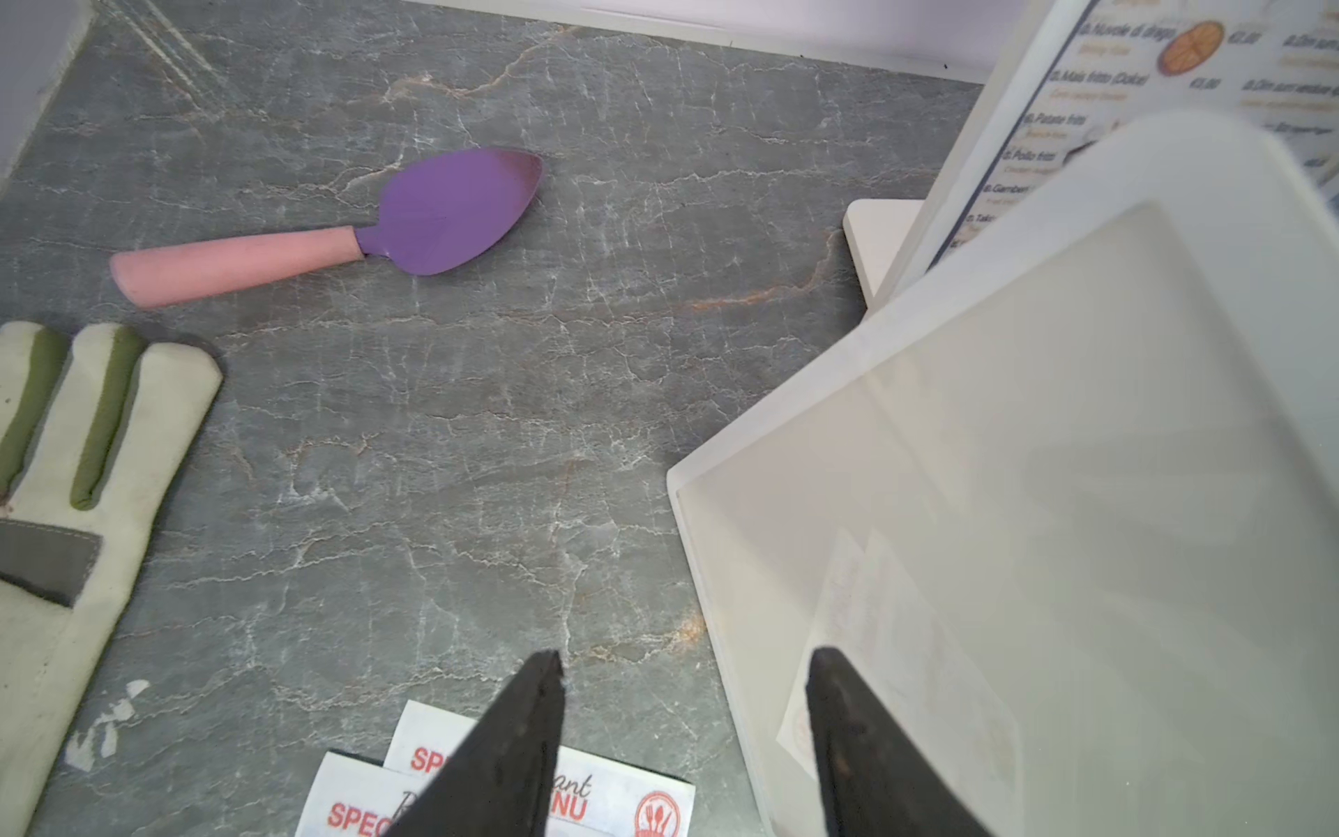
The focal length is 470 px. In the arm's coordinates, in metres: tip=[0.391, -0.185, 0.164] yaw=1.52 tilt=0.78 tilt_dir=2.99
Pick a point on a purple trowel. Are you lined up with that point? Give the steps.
Purple trowel: at (457, 199)
Spot straight below the gripper: (646, 614)
Gap right in the picture ≈ -0.117 m
Gap up in the picture ≈ 0.220 m
Picture right, in the arm's axes = (cos(yaw), sin(yaw)) = (cos(1.52), sin(1.52)) = (0.051, 0.999)
Picture up, in the arm's axes = (-sin(yaw), cos(yaw)) = (-0.999, 0.051)
Move = gap right × picture right + gap up × picture up = -0.117 × (0.051, 0.999) + 0.220 × (-0.999, 0.051) = (-0.226, -0.106) m
Target = tip + move = (0.391, -0.185) + (-0.226, -0.106) = (0.165, -0.291) m
Length of the move = √((-0.226)² + (-0.106)²) = 0.250 m
Lined up (within 0.02 m)? 0.250 ≥ 0.02, so no
